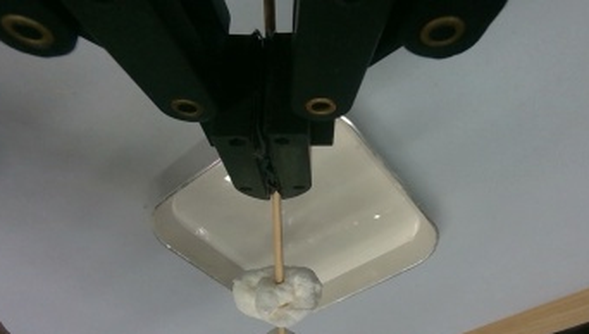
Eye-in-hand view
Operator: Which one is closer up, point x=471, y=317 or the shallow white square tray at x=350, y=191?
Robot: the shallow white square tray at x=350, y=191
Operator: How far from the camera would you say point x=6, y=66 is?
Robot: 20.4 centimetres
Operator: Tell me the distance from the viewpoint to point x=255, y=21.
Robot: 18.6 centimetres
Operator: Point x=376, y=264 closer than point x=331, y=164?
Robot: no
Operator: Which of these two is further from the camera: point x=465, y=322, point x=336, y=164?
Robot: point x=465, y=322
